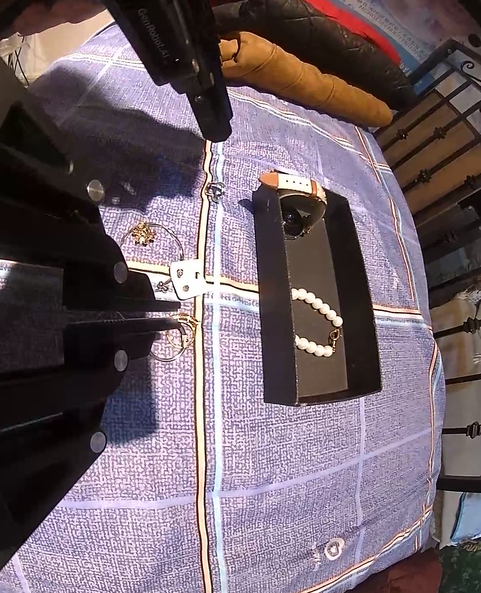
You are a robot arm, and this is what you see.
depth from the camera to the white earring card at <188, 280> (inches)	7.7
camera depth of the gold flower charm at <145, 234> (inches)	7.4
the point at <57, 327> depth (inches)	5.5
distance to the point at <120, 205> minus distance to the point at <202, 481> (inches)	1.4
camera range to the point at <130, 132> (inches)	8.1
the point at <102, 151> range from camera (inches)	7.3
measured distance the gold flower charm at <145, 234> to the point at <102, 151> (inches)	3.8
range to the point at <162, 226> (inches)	7.8
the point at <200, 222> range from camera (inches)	8.5
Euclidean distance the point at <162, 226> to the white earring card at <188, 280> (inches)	1.9
